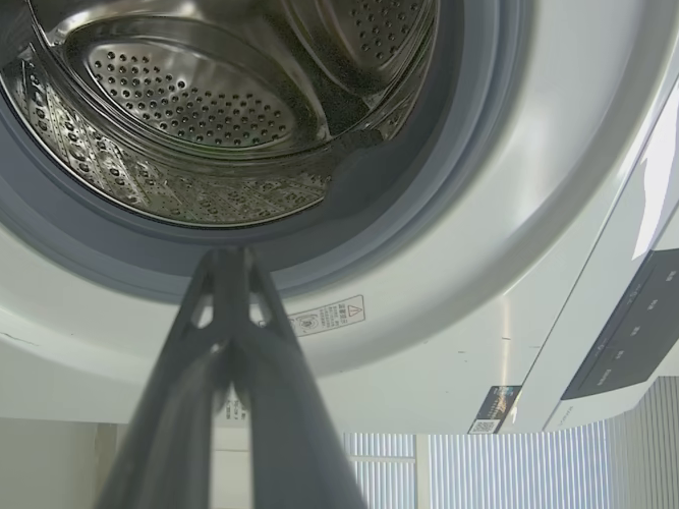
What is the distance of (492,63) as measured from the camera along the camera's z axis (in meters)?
0.28

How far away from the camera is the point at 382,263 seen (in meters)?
0.36

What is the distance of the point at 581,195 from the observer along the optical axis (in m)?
0.33

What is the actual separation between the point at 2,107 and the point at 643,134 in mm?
407

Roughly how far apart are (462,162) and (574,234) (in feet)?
0.28

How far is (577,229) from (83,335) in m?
0.36

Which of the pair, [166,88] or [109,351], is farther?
[166,88]

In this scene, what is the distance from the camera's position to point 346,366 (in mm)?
398

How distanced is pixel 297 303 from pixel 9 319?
0.726ft

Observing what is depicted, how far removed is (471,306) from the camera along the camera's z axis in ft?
1.22

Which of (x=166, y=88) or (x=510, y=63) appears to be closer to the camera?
(x=510, y=63)

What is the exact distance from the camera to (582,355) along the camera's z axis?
423 millimetres

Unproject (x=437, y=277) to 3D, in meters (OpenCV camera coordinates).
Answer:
(0.066, 0.016, 0.371)

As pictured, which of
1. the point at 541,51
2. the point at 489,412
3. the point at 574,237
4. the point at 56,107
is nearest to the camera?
the point at 541,51

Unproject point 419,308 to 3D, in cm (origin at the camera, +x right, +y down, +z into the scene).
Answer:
(5.6, 3.9, 38.4)

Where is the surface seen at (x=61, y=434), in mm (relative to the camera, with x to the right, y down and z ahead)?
(-705, 466, 1181)

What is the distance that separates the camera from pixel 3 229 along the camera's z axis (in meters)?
0.31

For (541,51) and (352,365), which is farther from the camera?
(352,365)

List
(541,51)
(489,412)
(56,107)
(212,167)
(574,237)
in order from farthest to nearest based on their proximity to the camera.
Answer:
(212,167)
(56,107)
(489,412)
(574,237)
(541,51)

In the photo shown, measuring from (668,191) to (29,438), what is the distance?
3.870 ft

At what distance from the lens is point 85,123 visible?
0.59 meters

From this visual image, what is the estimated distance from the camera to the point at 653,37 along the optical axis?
0.27 metres

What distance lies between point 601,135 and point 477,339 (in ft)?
0.52
